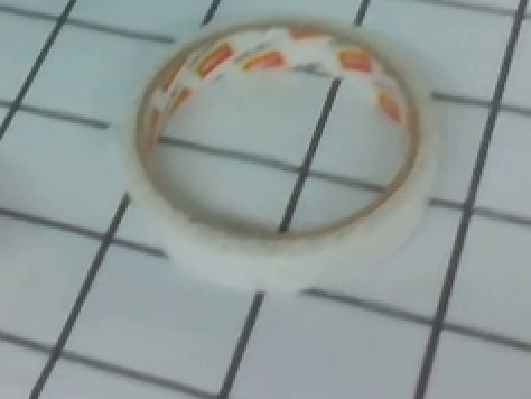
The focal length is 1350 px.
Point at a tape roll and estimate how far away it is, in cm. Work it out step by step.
Pixel: (229, 252)
Endpoints: (124, 154), (438, 154)
Size in pixels = 438 - 124 = 314 px
Physical size ~ 9.0 cm
Depth = focal length * physical size / size in pixels = 1350 * 9.0 / 314 = 38.7 cm
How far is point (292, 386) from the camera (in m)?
0.363
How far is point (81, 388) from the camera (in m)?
0.370
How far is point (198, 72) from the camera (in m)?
0.430
